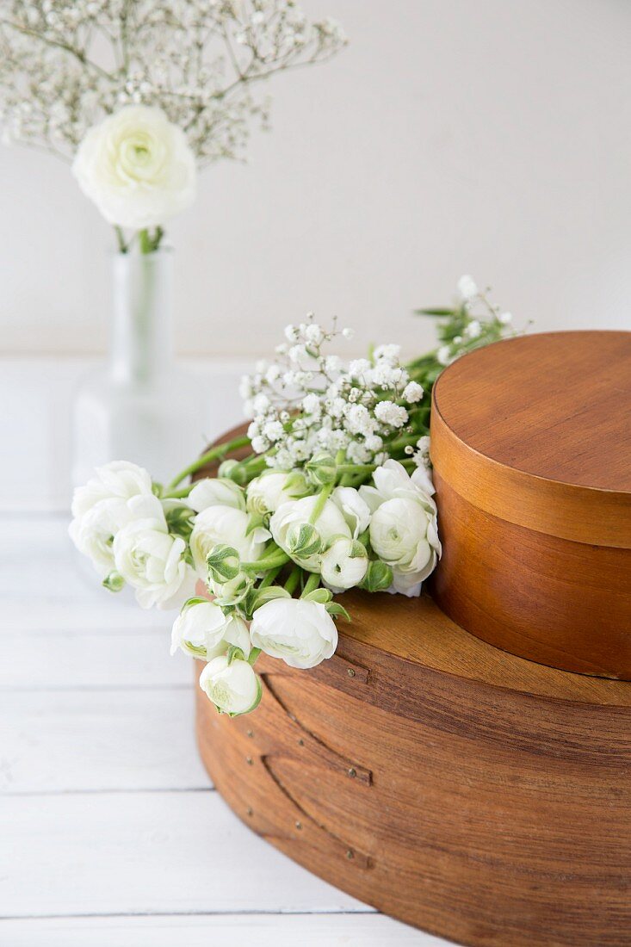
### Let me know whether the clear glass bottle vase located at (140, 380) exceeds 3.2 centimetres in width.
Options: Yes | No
Yes

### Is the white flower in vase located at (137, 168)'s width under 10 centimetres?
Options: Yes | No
Yes

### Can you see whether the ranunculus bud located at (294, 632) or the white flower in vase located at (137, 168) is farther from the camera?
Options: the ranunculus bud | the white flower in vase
the white flower in vase

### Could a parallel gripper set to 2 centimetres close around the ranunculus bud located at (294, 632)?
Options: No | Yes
No

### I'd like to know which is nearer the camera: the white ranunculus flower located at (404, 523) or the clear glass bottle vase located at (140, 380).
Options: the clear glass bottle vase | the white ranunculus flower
the white ranunculus flower

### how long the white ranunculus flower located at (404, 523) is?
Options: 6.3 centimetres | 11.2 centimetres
6.3 centimetres

